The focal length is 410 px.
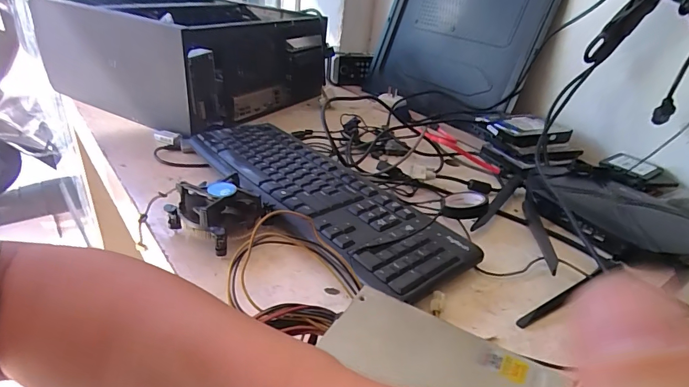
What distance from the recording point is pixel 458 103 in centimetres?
82.3

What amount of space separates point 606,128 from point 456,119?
0.825 feet

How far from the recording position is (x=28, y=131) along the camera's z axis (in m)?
1.350

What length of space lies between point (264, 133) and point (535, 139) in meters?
0.446

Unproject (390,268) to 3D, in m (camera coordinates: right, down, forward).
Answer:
(0.044, 0.074, 0.394)

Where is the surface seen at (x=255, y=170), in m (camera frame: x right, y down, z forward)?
(-0.118, -0.030, 0.535)

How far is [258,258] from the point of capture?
1.409 feet

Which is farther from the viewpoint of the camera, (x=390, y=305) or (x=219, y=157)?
(x=219, y=157)

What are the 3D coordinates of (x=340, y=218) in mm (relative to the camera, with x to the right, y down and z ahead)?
(-4, 29, 459)

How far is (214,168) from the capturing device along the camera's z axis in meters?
0.558

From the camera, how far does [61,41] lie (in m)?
0.643

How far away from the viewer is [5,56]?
3.945 feet

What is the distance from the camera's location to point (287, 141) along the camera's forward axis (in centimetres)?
61.3

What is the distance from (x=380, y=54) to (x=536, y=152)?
17.00 inches

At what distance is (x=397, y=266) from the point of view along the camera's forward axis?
39.7 centimetres

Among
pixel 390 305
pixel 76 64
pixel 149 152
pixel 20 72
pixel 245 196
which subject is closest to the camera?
pixel 390 305

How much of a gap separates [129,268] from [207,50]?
45.9 centimetres

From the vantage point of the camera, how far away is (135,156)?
1.904 ft

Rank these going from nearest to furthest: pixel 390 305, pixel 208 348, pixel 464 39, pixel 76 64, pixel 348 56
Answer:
pixel 208 348 → pixel 390 305 → pixel 76 64 → pixel 464 39 → pixel 348 56

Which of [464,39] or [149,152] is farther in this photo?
[464,39]

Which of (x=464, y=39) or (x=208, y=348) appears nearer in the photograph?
(x=208, y=348)

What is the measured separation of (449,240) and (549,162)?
0.365 m

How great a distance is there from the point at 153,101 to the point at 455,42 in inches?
21.96
